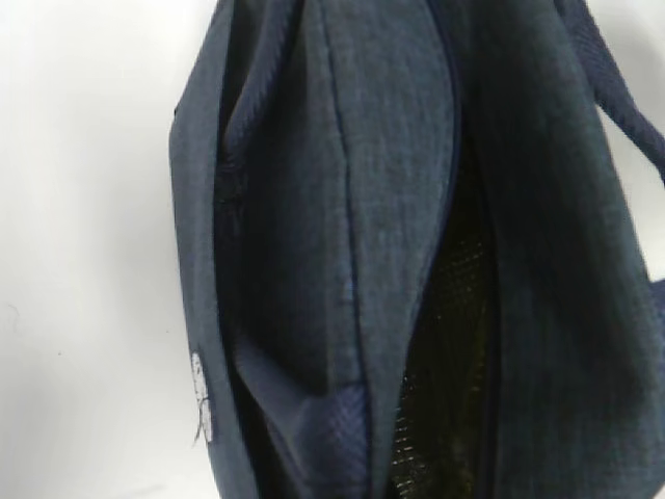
Euclidean distance the surface at 42,316 to the surface at 163,216: 3 in
the surface at 147,123 camera distance: 13 in
the surface at 104,316 range from camera: 11 in
the surface at 163,216 range from camera: 12 in
the surface at 128,47 depth from viewpoint: 13 in
sensor-to-surface at 42,316 distance: 11 in
the surface at 161,186 distance to camera: 12 in
